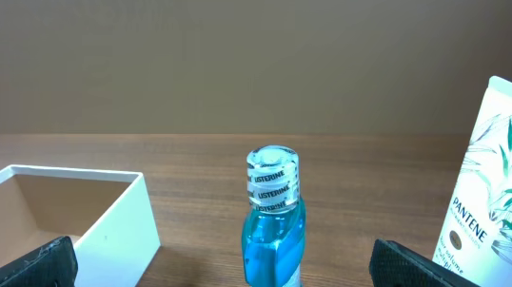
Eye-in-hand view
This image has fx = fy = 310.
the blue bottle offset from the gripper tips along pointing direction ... 8 centimetres
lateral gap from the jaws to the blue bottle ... right 2 centimetres
